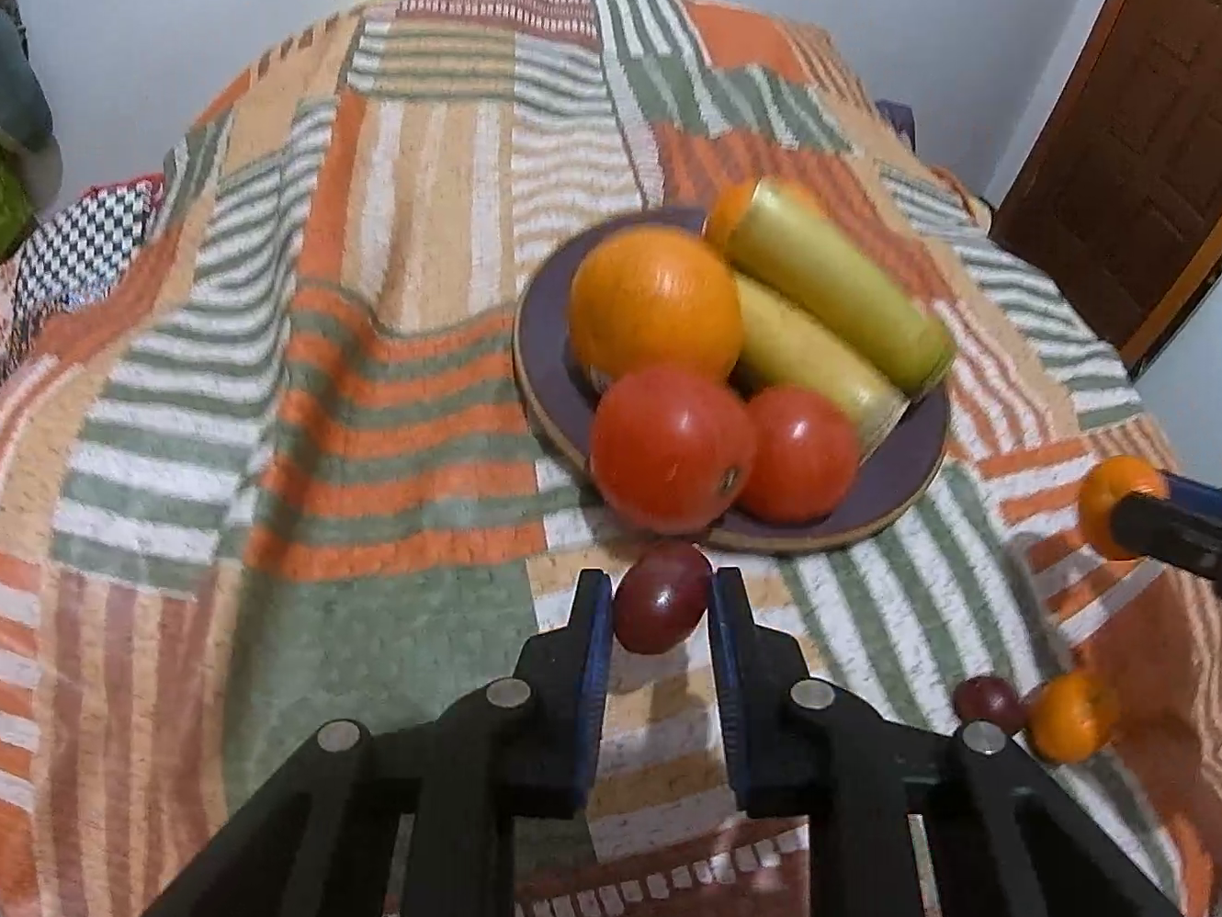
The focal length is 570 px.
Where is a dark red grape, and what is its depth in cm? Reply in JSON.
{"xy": [660, 606], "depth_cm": 11.6}
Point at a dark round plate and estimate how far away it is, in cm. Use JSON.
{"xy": [899, 469], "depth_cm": 21.1}
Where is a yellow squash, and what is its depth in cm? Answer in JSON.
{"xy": [787, 349], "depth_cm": 20.8}
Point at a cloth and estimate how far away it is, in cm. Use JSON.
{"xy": [261, 494], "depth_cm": 14.0}
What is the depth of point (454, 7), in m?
0.332
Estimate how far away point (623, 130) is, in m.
0.343
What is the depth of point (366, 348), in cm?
20.6
